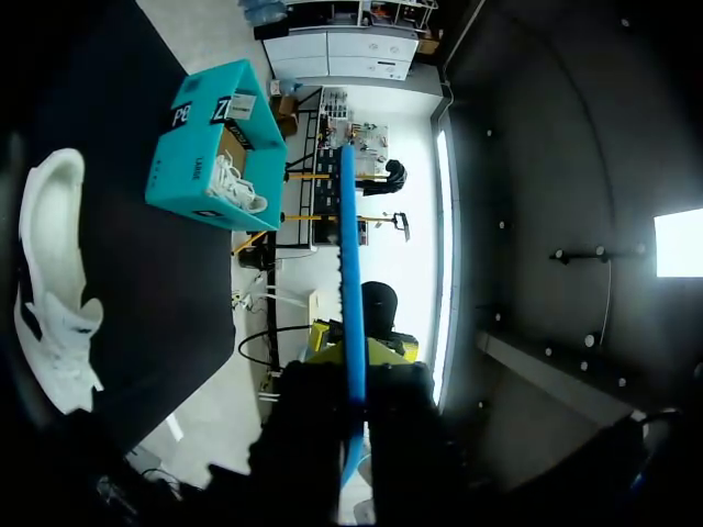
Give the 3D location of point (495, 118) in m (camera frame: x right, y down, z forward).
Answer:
(2.179, -2.197, 2.648)

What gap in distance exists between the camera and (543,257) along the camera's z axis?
2.089 meters

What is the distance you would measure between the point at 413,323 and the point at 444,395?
130.7 centimetres

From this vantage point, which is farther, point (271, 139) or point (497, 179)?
point (497, 179)

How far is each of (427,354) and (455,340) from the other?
0.519 meters

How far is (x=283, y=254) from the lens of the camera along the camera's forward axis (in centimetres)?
313.9

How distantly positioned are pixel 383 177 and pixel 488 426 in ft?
12.948

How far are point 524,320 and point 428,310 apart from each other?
1.421 metres

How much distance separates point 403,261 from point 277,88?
2990 mm

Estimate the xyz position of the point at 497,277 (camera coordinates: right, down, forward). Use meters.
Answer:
(2.095, 0.287, 3.005)

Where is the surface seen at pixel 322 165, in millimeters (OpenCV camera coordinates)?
(-429, -1154, 2699)

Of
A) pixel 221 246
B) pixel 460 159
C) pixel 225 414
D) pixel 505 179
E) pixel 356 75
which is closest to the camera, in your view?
pixel 221 246

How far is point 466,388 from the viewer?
2.987m

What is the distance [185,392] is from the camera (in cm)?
33.7

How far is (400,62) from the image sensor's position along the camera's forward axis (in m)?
2.196

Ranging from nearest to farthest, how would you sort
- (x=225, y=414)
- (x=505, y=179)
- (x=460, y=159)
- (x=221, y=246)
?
(x=221, y=246) < (x=225, y=414) < (x=505, y=179) < (x=460, y=159)

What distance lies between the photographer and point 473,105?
9.679 feet

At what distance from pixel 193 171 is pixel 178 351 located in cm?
36.2

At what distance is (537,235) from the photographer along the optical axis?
2.187 metres

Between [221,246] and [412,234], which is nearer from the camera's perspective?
[221,246]

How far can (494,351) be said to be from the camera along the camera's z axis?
2432mm

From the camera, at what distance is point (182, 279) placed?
0.395m

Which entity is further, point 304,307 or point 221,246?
point 304,307
